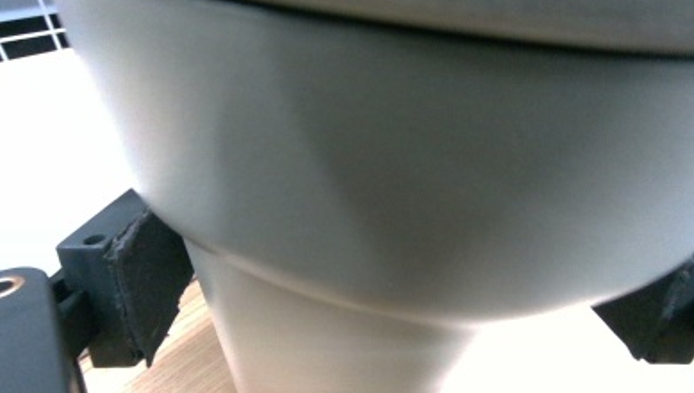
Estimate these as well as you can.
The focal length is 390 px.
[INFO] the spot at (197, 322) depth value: 6.2 inches
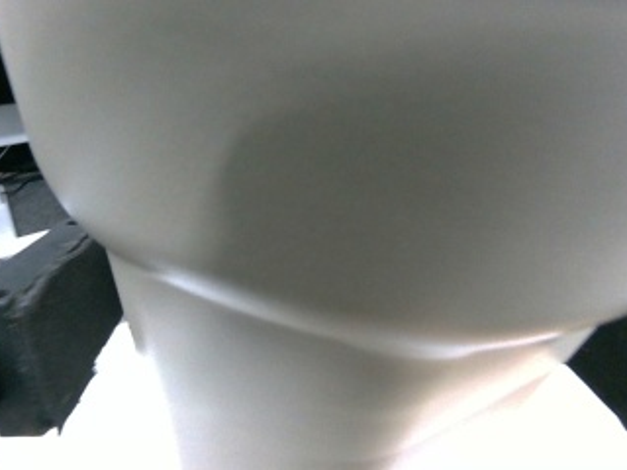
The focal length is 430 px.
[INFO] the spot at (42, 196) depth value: 67.7 inches
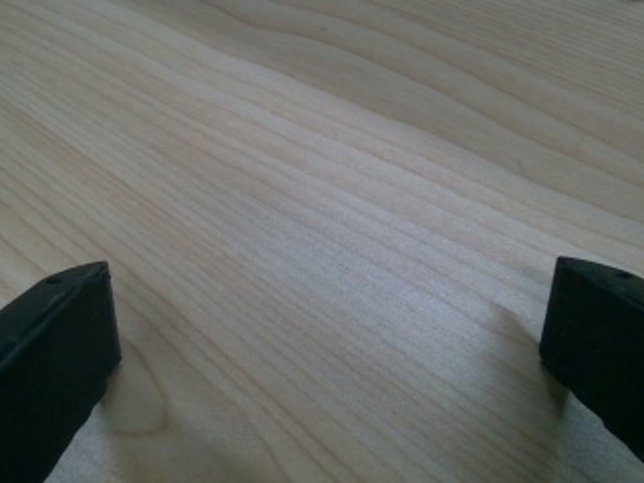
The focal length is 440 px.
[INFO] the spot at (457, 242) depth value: 4.4 inches
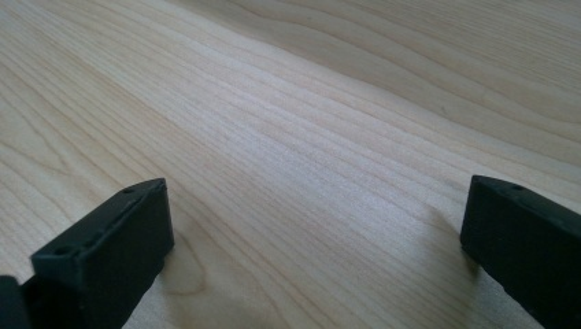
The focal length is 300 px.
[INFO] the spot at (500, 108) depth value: 4.7 inches
